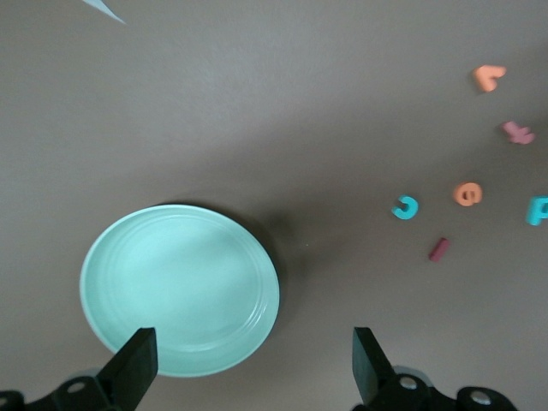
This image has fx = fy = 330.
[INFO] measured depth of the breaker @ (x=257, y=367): No breaker in this image
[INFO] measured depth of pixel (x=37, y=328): 0.361 m
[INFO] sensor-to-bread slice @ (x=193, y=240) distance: Not in this picture
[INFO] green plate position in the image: (x=180, y=289)
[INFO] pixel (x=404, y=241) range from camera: 0.359 m
